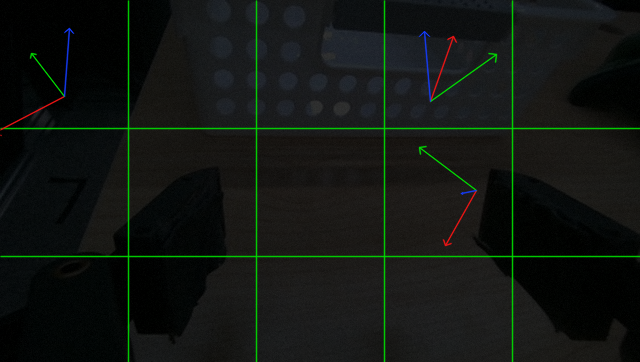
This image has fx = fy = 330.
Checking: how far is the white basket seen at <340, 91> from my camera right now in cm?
16.7 centimetres
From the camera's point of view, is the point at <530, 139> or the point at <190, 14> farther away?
the point at <530, 139>
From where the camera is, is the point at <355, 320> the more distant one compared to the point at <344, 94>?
nope
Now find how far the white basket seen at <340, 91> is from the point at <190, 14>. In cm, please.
7.5 centimetres
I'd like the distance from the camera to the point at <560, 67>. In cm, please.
32.5 centimetres
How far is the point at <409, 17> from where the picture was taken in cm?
13.3 centimetres
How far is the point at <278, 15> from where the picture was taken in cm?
13.4 centimetres
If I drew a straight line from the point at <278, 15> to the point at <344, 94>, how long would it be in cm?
5.1 centimetres
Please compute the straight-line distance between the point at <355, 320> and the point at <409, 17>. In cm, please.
12.1 centimetres
